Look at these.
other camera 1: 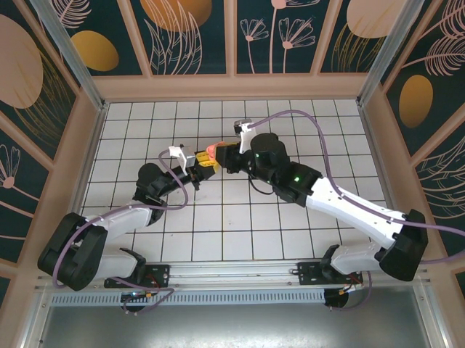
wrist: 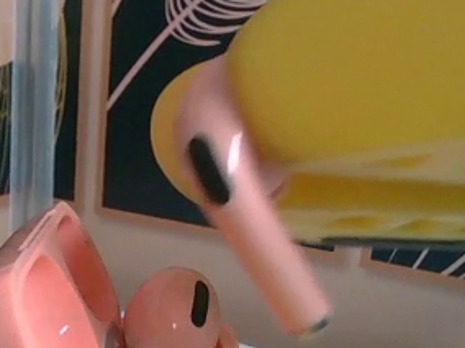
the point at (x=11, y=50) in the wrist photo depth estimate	822 mm.
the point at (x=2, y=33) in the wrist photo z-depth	801 mm.
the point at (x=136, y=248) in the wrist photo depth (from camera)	843 mm.
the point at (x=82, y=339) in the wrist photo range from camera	77 mm.
